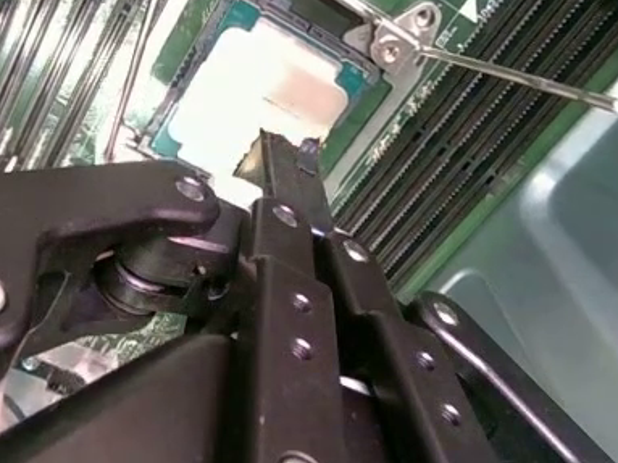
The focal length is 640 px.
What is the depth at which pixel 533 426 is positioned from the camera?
106 millimetres

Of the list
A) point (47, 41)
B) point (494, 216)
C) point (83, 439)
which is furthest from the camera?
point (494, 216)

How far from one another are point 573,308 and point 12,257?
0.518ft

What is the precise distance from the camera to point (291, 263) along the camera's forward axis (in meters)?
0.107

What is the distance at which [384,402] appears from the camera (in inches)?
3.64

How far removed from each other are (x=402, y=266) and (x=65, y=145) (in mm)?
122

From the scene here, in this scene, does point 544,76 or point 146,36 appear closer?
point 146,36

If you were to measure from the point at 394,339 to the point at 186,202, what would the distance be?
4.0 cm

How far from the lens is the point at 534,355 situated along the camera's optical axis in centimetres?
19.0

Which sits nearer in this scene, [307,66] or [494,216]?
[307,66]

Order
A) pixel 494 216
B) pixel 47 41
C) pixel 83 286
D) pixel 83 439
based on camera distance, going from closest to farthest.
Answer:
1. pixel 83 439
2. pixel 83 286
3. pixel 47 41
4. pixel 494 216

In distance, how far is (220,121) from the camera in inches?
7.35

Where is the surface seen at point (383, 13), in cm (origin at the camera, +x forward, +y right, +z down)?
(18.3, 2.1, -6.2)

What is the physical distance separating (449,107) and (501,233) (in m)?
0.051

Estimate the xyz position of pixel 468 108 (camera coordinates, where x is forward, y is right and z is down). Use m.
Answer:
(0.199, 0.048, -0.037)

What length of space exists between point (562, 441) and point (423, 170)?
11.8 cm

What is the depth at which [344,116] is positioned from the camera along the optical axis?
0.646 ft

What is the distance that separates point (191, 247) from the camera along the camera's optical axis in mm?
106

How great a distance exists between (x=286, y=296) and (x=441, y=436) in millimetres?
27

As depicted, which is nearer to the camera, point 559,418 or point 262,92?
point 559,418

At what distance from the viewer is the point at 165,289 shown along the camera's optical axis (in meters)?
0.109

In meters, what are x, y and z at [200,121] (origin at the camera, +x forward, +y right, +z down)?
(0.186, -0.032, -0.032)

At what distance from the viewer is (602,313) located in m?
0.178
